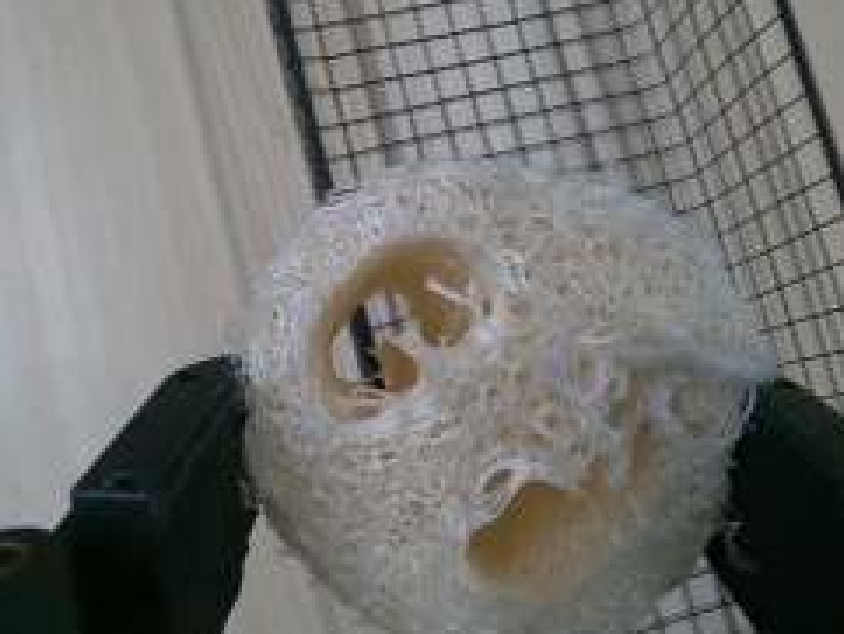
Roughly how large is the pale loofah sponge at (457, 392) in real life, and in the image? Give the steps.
Real size ≈ 5.5 cm
Edge pixels: (246, 315), (726, 490)
Size in pixels = √((726 - 246)² + (490 - 315)²) = 511 px
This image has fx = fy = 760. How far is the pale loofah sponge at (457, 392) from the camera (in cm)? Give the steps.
Distance from the camera = focal length × real size / size in pixels = 760 × 5.5 / 511 = 8.2 cm
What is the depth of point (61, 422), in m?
0.261
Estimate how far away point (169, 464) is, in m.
0.071
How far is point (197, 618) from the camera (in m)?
0.076
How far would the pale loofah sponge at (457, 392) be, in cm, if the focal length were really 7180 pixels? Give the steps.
Distance from the camera = focal length × real size / size in pixels = 7180 × 5.5 / 511 = 77.3 cm
